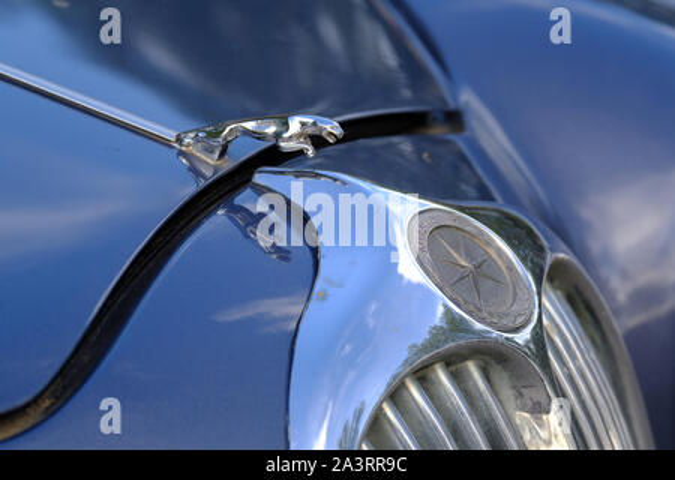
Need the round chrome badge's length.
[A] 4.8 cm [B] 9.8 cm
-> [B] 9.8 cm
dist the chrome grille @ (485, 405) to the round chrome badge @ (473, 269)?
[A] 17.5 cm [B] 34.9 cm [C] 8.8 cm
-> [C] 8.8 cm
